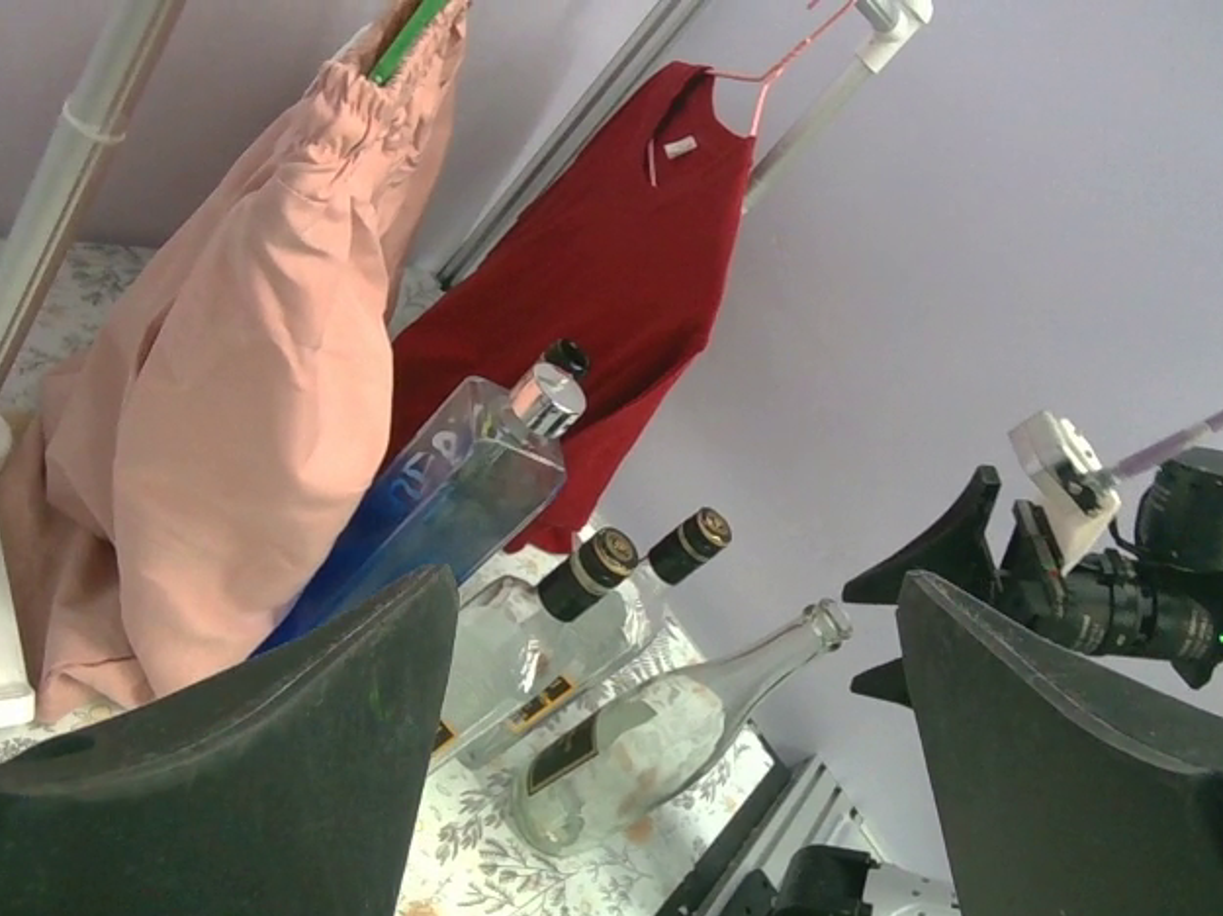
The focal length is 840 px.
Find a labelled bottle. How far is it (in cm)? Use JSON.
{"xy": [656, 734], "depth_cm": 57.0}
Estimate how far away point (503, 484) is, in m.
0.452
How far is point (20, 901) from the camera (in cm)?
5.5
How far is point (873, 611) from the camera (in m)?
0.918
